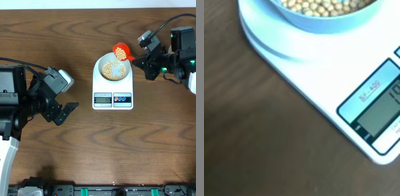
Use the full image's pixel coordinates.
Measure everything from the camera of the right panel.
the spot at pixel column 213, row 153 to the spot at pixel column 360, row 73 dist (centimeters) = 14
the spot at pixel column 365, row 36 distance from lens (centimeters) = 34
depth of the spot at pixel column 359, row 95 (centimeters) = 33
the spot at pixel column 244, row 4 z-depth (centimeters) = 33
